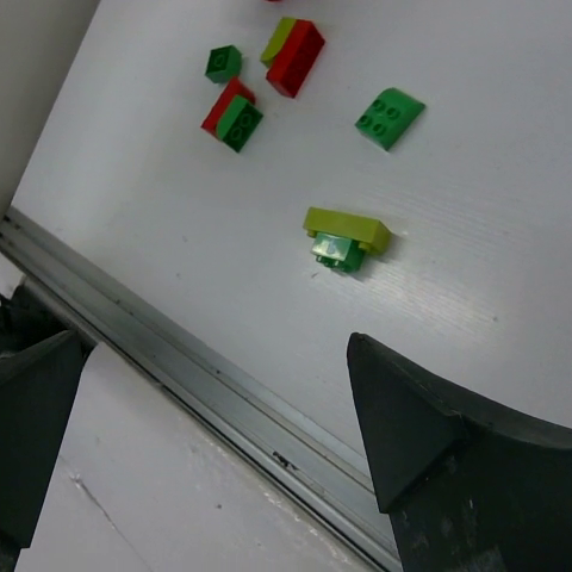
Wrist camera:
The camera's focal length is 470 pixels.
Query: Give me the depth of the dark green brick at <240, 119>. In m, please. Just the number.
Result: 0.468
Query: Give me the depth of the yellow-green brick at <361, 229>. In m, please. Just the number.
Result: 0.363
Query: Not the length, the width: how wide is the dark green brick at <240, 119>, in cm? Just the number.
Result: 3.5
